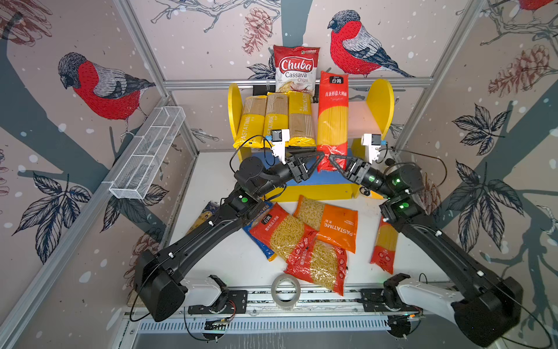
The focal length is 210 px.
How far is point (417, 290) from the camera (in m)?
0.58
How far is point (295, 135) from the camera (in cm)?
68.2
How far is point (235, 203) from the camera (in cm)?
52.6
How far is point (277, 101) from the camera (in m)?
0.81
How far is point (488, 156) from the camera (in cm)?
70.0
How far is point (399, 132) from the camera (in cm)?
118.9
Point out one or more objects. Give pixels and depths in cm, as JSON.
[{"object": "clear tape roll", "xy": [289, 276], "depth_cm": 76.4}, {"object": "white wire mesh basket", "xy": [163, 129], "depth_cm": 90.1}]
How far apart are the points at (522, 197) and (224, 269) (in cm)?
98.7
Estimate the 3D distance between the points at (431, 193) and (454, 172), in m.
0.19
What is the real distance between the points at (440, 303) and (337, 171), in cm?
39.2
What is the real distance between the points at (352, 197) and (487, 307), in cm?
66.1
